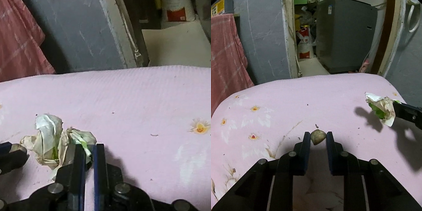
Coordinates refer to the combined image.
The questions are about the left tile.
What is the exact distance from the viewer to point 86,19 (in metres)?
0.55

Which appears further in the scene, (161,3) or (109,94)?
(161,3)

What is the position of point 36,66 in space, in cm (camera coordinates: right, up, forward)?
(-20.6, 11.7, 53.6)

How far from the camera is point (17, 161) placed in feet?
0.56

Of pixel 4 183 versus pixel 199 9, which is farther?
pixel 199 9

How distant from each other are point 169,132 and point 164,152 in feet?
0.06

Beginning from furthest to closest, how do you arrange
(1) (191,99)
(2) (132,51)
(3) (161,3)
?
(3) (161,3) > (2) (132,51) > (1) (191,99)

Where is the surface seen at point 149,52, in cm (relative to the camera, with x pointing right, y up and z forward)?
(28.0, 33.0, 114.0)

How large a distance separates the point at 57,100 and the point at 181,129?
0.15m

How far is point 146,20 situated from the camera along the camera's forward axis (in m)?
1.28

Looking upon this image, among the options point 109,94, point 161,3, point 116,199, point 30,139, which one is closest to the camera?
point 116,199

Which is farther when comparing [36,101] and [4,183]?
[36,101]

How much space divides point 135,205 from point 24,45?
0.53 metres

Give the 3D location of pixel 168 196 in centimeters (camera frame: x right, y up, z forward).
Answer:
(4.1, -5.8, 10.8)

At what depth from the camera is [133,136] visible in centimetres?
15.2

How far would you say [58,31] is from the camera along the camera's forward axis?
0.61 metres

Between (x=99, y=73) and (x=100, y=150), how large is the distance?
153 millimetres

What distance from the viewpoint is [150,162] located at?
0.427ft

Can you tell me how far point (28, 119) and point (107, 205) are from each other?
7.35 inches

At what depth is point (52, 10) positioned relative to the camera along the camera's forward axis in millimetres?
546

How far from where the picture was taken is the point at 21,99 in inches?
10.25

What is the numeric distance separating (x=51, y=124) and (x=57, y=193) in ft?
0.24

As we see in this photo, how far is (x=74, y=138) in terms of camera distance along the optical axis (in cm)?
12.8
